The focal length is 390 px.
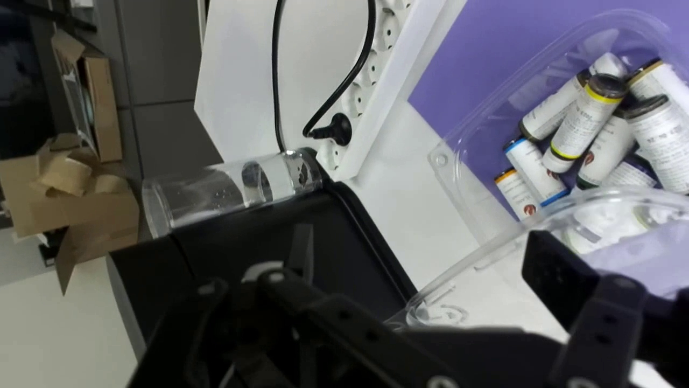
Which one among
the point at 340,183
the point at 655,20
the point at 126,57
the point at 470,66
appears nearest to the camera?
the point at 655,20

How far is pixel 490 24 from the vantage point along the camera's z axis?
1.152ft

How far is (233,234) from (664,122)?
414mm

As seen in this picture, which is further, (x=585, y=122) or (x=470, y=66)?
(x=470, y=66)

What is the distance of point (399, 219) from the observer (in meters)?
0.500

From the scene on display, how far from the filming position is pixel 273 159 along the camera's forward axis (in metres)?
0.572

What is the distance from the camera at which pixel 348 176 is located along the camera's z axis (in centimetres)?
53.1

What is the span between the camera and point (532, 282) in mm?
153

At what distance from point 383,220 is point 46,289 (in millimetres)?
2303

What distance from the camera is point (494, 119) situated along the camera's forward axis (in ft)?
1.215

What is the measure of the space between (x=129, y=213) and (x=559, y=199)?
2.477m

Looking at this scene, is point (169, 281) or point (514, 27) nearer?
point (514, 27)

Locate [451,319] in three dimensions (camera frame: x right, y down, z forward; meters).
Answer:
(0.123, 0.145, 0.464)

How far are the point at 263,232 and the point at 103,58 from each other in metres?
1.414

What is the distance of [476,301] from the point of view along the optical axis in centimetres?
43.9

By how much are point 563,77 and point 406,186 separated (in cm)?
20.7

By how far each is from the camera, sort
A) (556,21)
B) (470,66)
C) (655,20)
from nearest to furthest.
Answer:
(655,20) → (556,21) → (470,66)

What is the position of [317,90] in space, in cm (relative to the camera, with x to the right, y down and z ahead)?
(-4.2, -14.9, 55.7)

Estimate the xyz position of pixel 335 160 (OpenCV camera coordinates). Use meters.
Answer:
(-0.015, -0.046, 0.507)

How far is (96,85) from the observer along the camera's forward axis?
5.027ft

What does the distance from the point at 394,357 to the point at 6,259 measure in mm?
2717

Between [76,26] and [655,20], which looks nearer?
[655,20]

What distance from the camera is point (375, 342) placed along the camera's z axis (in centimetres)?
8.3
